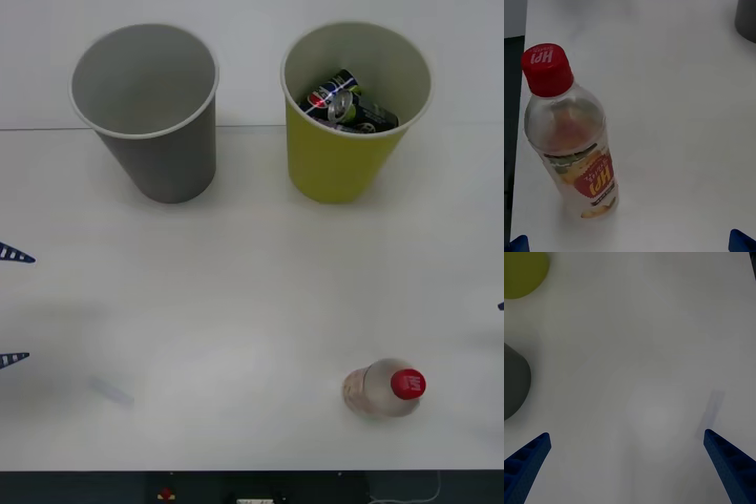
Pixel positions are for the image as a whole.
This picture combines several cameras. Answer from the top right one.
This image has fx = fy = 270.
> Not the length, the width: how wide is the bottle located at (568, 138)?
Roughly 6.2 centimetres.
